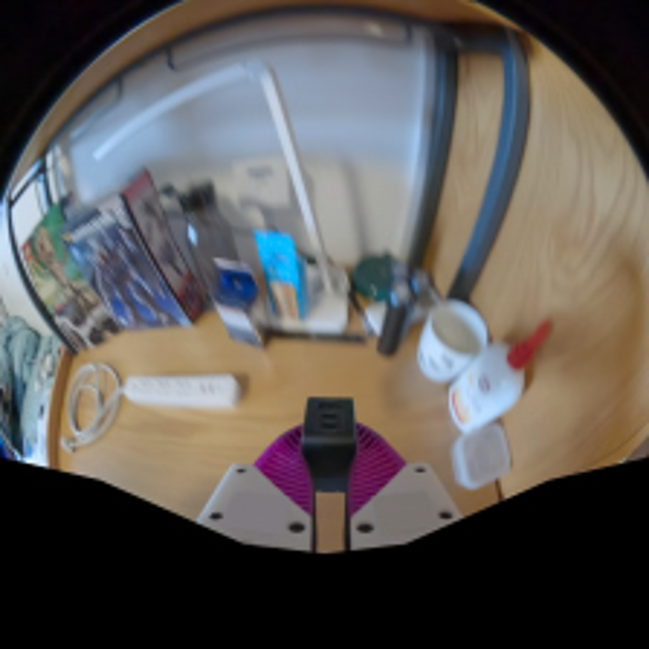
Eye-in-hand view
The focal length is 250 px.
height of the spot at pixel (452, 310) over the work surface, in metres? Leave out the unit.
0.085

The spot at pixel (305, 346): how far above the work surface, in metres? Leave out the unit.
0.000

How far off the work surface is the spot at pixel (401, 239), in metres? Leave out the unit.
0.045

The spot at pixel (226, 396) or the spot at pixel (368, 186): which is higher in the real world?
spot at pixel (368, 186)

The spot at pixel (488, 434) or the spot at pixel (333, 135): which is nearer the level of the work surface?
spot at pixel (488, 434)

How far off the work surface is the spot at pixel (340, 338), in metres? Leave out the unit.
0.000

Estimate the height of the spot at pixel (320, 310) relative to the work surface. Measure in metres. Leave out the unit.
0.024

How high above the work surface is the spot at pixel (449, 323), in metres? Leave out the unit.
0.083

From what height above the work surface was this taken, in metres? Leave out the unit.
0.355

